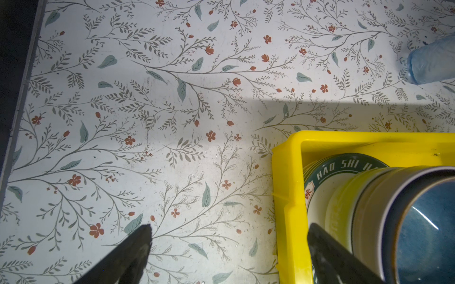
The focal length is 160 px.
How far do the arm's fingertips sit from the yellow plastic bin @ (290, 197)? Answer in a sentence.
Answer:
Right now, the yellow plastic bin @ (290, 197) is 10.6 centimeters from the gripper tips.
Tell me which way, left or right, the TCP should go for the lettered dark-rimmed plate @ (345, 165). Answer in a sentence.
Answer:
Aligning the TCP with the lettered dark-rimmed plate @ (345, 165) requires a shift to the right.
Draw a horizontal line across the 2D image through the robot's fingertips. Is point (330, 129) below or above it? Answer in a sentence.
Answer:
Point (330, 129) appears above the robot's fingertips in the 2D image.
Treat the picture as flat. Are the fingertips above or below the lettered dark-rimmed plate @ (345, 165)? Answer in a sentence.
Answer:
The fingertips appear below the lettered dark-rimmed plate @ (345, 165) in the picture.
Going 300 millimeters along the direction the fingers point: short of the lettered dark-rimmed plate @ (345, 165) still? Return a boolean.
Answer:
False
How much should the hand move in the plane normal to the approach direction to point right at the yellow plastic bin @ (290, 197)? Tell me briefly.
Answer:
It's 7.0 centimeters right and 4.0 centimeters down.
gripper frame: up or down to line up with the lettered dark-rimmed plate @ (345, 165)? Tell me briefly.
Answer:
Go down.
